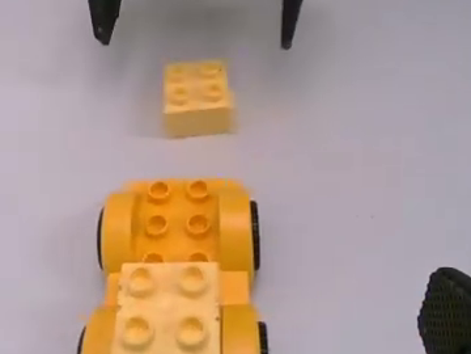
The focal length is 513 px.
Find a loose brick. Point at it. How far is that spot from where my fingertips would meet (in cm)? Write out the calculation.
Where the fingertips would meet: at (178, 300), depth ~ 9.5 cm
Loose brick: at (196, 100), depth ~ 24.8 cm
Forward = object depth - fingertip depth = 24.8 - 9.5 = 15.3 cm
Right of the fingertips ~ 1.0 cm
Down from the fingertips ~ -4.2 cm
Straight-line distance = sqrt(forward**2 + right**2 + down**2) = sqrt(15.3**2 + 1.0**2 + (-4.2)**2) = 15.9 cm
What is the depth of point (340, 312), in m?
0.19
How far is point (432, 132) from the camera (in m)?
0.24
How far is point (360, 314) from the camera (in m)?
0.19
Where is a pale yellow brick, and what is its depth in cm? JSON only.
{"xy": [165, 346], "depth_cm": 14.9}
